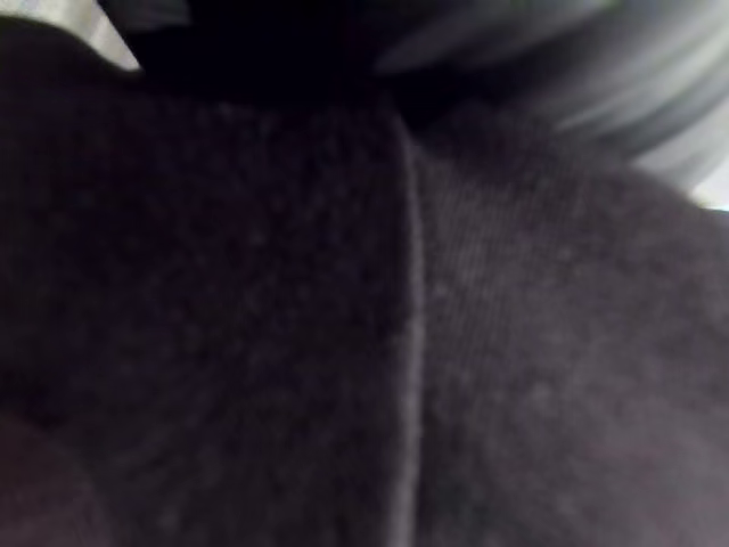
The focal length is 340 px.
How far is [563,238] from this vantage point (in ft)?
0.213

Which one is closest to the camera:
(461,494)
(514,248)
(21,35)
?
(461,494)

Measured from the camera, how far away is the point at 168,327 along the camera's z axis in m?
0.054

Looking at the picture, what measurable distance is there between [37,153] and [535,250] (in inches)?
3.89

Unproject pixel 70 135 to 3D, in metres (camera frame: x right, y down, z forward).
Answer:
(-0.063, -0.031, 0.072)

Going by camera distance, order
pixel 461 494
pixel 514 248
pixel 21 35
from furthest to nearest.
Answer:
1. pixel 21 35
2. pixel 514 248
3. pixel 461 494

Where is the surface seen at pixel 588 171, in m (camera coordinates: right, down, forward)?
(0.044, -0.023, 0.071)

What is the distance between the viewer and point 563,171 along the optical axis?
0.232ft

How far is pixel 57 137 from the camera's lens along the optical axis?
71mm

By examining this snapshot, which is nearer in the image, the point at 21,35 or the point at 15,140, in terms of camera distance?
the point at 15,140

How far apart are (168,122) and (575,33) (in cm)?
9.1

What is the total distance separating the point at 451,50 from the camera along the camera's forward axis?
7.6 cm

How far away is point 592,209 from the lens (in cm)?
6.8

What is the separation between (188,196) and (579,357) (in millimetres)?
73

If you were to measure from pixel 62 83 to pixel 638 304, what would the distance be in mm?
141

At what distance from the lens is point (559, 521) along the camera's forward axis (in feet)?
0.137

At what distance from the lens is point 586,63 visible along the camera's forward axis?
0.263ft

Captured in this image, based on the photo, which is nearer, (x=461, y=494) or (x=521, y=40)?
(x=461, y=494)

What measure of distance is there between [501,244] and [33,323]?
0.076m

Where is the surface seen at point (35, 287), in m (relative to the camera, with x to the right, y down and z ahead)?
(-0.054, 0.001, 0.055)

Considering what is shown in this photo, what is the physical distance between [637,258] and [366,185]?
2.05 inches

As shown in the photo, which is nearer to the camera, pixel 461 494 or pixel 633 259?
pixel 461 494

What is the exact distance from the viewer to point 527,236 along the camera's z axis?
0.212 feet
